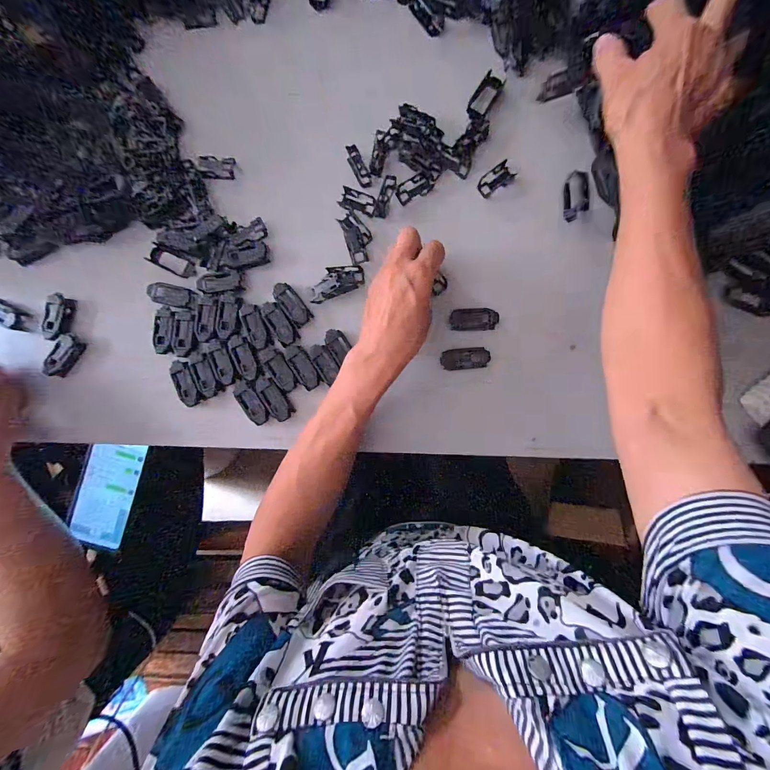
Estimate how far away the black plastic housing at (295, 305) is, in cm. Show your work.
Endpoints: (276, 284), (306, 324)
True size: about 5.3 cm
Size in pixels = sqrt((306 - 276)^2 + (324 - 284)^2) = 50 px
Focal length: about 340 px
Distance = focal length * true size / size in pixels = 340 * 5.3 / 50 = 36.0 cm
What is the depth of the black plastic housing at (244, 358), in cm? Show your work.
Endpoints: (233, 336), (252, 380)
True size: about 5.2 cm
Size in pixels = sqrt((252 - 233)^2 + (380 - 336)^2) = 48 px
Distance = focal length * true size / size in pixels = 340 * 5.2 / 48 = 36.8 cm
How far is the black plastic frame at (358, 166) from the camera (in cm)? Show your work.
Endpoints: (348, 145), (369, 187)
True size: about 5.0 cm
Size in pixels = sqrt((369 - 348)^2 + (187 - 145)^2) = 47 px
Distance = focal length * true size / size in pixels = 340 * 5.0 / 47 = 36.2 cm
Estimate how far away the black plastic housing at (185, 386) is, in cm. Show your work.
Endpoints: (176, 360), (194, 406)
True size: about 5.3 cm
Size in pixels = sqrt((194 - 176)^2 + (406 - 360)^2) = 49 px
Distance = focal length * true size / size in pixels = 340 * 5.3 / 49 = 36.8 cm
